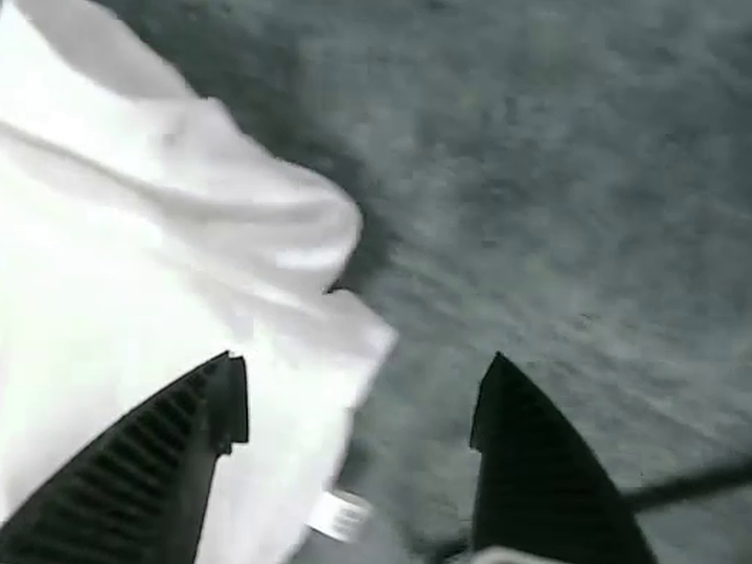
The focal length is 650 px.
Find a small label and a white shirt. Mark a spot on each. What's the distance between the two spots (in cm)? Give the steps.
Small label: at (338, 517), depth ~ 16.5 cm
White shirt: at (30, 309), depth ~ 15.5 cm
Difference in the image plane ~ 9.1 cm
Depth difference = 16.5 - 15.5 = 1.0 cm
Total distance = sqrt(difference in the image plane**2 + depth difference**2) = sqrt(9.1**2 + 1.0**2) = 9.2 cm
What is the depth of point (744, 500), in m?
0.15
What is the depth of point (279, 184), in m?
0.14
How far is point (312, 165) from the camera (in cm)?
14.6
